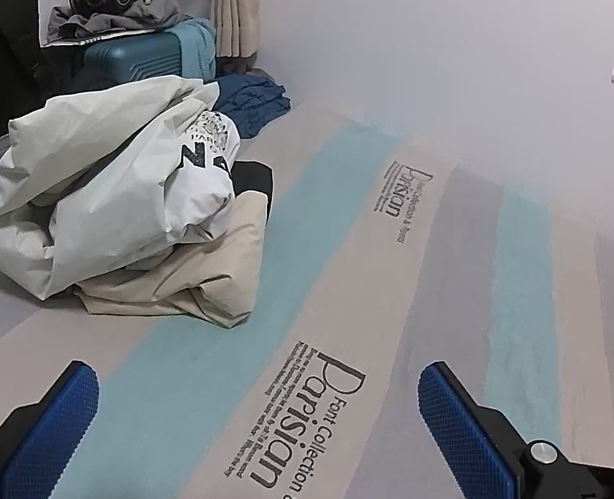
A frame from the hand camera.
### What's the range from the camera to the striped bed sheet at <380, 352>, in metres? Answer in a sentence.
In camera coordinates, the striped bed sheet at <380, 352> has a depth of 0.513 metres.

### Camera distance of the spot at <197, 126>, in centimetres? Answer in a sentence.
Seen from the camera, the spot at <197, 126> lies at a depth of 45.4 centimetres.

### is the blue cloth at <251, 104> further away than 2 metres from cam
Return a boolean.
false

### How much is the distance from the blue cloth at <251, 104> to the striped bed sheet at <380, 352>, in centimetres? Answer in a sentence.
The blue cloth at <251, 104> and the striped bed sheet at <380, 352> are 68.3 centimetres apart.

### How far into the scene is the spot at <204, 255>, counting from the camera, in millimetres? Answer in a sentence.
In camera coordinates, the spot at <204, 255> has a depth of 454 millimetres.

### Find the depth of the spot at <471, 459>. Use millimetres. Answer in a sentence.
The spot at <471, 459> has a depth from the camera of 78 millimetres.

